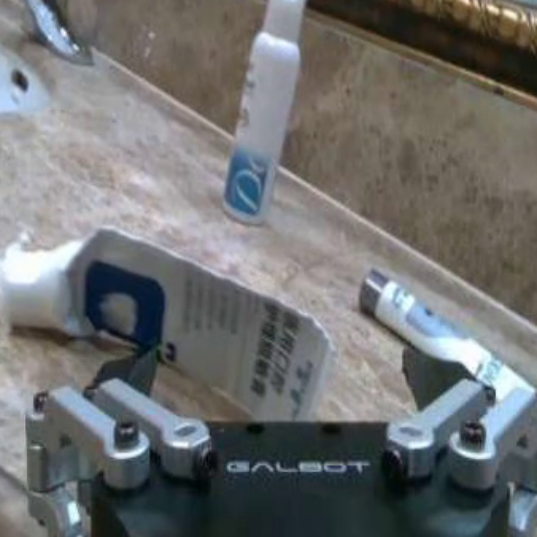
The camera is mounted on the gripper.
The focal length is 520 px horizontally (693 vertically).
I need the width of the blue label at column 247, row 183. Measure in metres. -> 0.031 m.
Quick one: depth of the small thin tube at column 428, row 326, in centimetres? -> 32.7 cm.
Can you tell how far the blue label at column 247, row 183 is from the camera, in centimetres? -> 40.7 cm.
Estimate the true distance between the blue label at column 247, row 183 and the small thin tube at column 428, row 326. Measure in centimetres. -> 15.6 cm.
